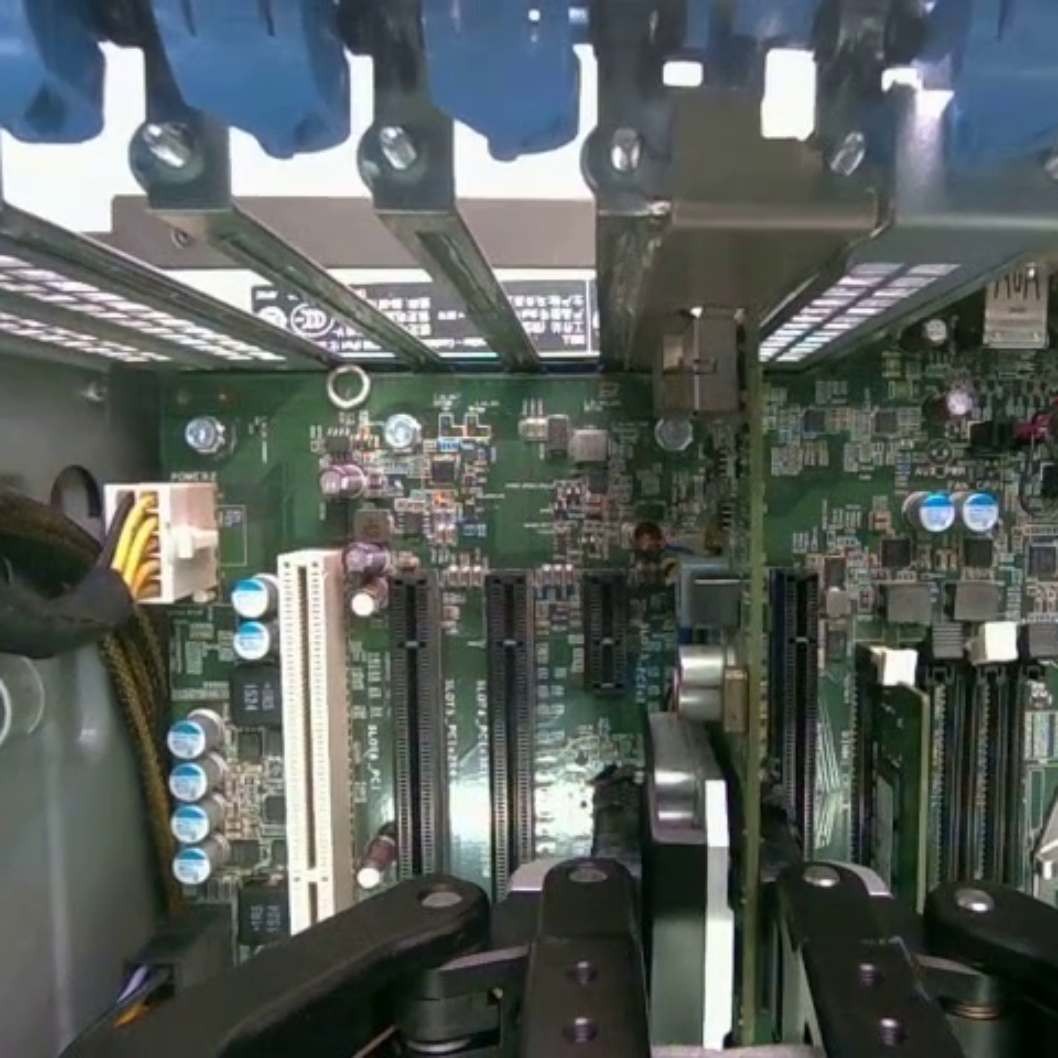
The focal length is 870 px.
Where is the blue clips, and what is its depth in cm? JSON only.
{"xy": [274, 76], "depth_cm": 6.6}
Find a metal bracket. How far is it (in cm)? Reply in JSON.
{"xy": [702, 289], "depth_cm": 11.1}
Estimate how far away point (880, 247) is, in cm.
8.8
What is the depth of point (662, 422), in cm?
18.8
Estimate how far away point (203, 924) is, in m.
0.18
